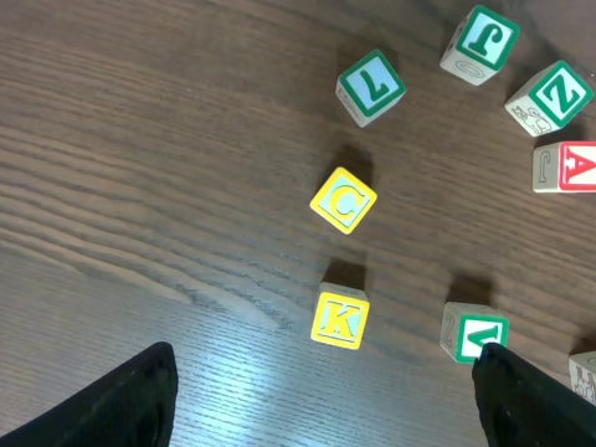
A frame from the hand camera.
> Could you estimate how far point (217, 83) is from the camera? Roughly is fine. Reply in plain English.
Point (217, 83) is at a depth of 11 inches.
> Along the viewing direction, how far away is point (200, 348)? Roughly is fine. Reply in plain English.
From the lens, point (200, 348) is about 11 inches away.
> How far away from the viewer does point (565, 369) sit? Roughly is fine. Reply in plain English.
Relative to the camera, point (565, 369) sits at a depth of 10 inches.
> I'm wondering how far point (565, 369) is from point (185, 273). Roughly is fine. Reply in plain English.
The Euclidean distance from point (185, 273) to point (565, 369) measures 11 inches.
